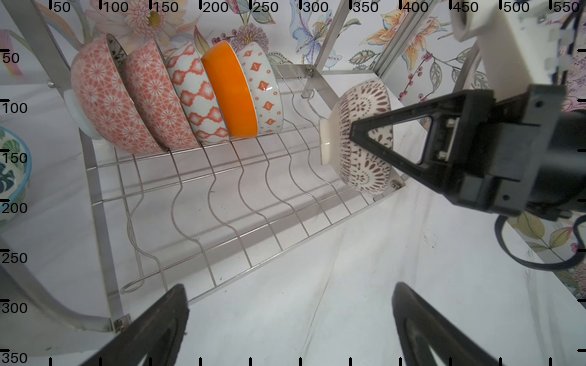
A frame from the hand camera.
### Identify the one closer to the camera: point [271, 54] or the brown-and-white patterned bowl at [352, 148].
The brown-and-white patterned bowl at [352, 148].

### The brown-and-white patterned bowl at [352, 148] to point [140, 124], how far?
Approx. 7.4 in.

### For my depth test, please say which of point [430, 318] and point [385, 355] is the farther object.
Point [385, 355].

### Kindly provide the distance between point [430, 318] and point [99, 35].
Approx. 19.4 in.

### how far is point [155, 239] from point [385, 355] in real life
Approx. 11.9 in.

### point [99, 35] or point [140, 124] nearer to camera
Point [140, 124].

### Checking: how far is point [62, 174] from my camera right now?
Approx. 9.4 in.

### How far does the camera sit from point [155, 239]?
Approx. 9.4 in.

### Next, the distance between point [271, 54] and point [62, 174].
Approx. 16.9 in.

